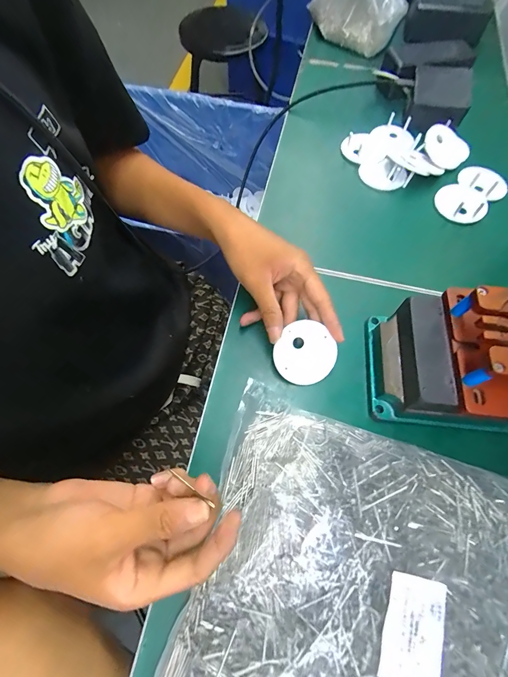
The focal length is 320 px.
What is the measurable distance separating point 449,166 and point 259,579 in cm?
54.5

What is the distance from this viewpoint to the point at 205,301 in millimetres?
508

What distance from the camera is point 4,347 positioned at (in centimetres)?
23.1

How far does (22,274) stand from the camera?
8.24 inches

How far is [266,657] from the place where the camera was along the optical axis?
8.63 inches

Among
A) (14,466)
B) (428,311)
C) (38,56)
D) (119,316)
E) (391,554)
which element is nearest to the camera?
(38,56)

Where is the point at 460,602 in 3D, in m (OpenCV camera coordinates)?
(0.148, 0.190, 0.231)

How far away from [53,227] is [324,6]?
2.287 feet

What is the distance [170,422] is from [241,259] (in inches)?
11.30

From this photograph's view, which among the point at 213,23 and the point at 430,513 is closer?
the point at 430,513

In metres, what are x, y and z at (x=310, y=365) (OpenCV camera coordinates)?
(0.057, 0.027, 0.322)

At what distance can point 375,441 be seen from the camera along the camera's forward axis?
284 millimetres

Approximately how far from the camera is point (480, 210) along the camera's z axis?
0.394 m

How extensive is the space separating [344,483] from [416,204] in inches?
14.79

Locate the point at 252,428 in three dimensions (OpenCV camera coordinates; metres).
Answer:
(-0.002, 0.085, 0.303)

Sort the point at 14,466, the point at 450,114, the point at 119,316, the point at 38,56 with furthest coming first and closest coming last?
the point at 450,114
the point at 119,316
the point at 14,466
the point at 38,56

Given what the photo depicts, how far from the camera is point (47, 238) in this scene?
0.208m

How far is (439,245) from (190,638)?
0.529 meters

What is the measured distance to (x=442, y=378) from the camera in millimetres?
265

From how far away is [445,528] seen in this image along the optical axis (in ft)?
0.820

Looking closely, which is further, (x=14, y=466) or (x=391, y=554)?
(x=14, y=466)

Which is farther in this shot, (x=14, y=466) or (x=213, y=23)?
(x=213, y=23)

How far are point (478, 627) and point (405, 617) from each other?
0.213 ft
